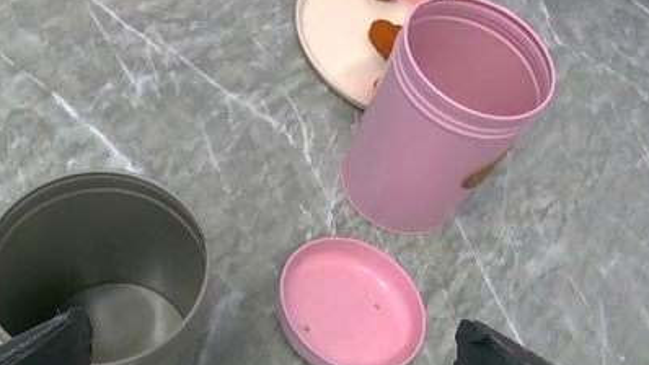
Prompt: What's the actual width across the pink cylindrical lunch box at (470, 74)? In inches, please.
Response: From the image, the width of the pink cylindrical lunch box at (470, 74) is estimated at 3.7 inches.

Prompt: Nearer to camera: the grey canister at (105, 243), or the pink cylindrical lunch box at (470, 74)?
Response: Measured from the camera, the closer of the grey canister at (105, 243) and the pink cylindrical lunch box at (470, 74) is the grey canister.

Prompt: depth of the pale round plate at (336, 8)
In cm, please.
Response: The pale round plate at (336, 8) sits 61.2 centimetres from the camera.

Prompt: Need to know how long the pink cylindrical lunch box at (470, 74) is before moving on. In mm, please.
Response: In the real world, the longest dimension of the pink cylindrical lunch box at (470, 74) is about 181 millimetres.

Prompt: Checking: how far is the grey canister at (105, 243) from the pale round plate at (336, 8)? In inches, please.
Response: The estimated distance from the pale round plate at (336, 8) to the grey canister at (105, 243) is 14.1 inches.

